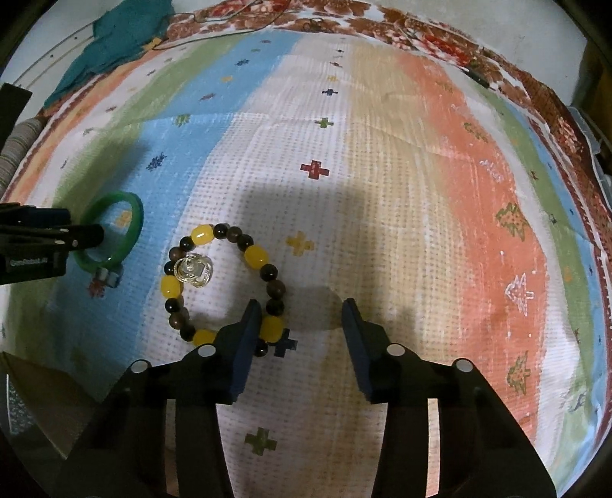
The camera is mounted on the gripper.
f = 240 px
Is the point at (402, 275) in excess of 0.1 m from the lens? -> yes
